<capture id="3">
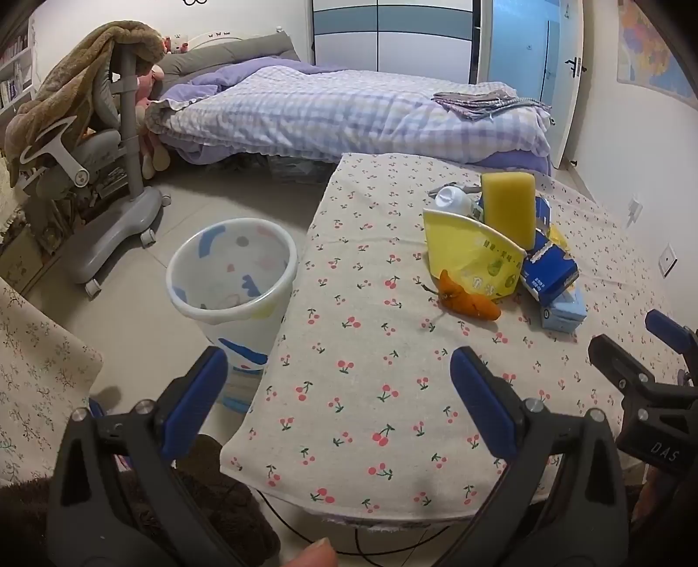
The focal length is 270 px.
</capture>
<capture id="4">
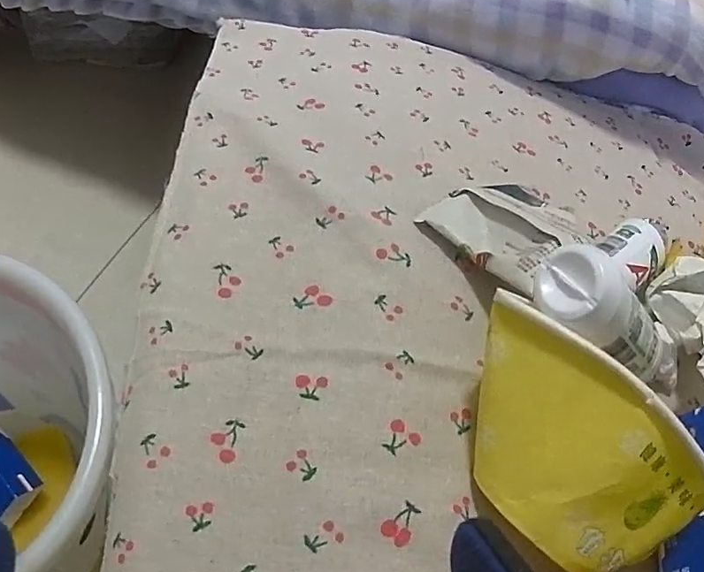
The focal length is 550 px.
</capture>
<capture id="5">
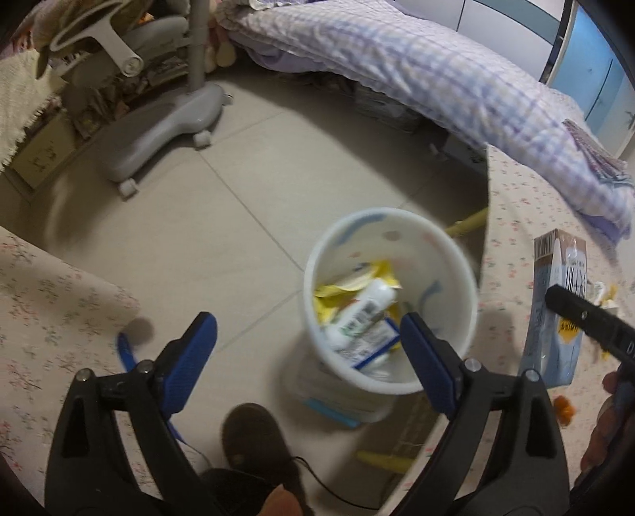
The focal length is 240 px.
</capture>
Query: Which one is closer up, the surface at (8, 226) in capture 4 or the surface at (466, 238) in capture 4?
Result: The surface at (466, 238) in capture 4
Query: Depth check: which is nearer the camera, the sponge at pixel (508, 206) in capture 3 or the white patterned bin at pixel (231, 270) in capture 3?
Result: The sponge
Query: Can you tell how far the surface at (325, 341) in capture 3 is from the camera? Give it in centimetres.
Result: 24.2cm
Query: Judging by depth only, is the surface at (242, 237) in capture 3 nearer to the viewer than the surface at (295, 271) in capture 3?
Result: No
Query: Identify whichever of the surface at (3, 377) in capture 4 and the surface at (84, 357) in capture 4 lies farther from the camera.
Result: The surface at (3, 377) in capture 4
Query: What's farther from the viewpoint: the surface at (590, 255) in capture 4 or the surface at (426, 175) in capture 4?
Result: The surface at (426, 175) in capture 4
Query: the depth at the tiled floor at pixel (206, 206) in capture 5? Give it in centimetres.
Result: 62.3cm
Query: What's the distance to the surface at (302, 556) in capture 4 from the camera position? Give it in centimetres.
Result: 17.7cm
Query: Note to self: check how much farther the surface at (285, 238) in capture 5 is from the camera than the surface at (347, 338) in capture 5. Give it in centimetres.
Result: 31.1cm
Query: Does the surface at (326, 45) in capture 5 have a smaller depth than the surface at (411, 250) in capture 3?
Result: No
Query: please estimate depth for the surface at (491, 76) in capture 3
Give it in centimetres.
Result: 196.9cm
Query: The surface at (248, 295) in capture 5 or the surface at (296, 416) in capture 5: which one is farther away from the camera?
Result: The surface at (248, 295) in capture 5
